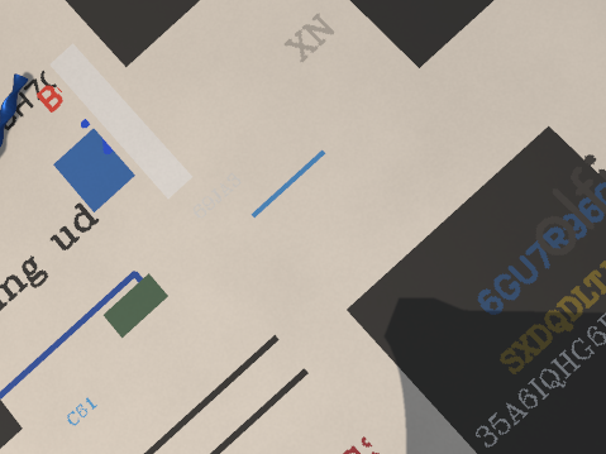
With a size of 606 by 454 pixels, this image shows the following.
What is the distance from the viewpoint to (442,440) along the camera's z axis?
164mm

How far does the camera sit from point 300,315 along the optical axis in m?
0.172

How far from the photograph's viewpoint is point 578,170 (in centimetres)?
17.1

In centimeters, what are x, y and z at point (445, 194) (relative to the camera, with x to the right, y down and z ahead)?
(3.3, -0.7, 17.3)

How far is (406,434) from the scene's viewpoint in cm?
16.5

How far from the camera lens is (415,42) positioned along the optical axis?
0.590 feet

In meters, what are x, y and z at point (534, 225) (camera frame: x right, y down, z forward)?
(0.052, 0.000, 0.170)

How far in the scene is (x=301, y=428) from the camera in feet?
0.551

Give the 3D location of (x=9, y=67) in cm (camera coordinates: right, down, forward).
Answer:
(-7.4, -4.0, 19.0)

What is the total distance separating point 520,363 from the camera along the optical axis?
0.542 feet

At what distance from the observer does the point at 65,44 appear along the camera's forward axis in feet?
0.623

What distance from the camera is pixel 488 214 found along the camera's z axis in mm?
171
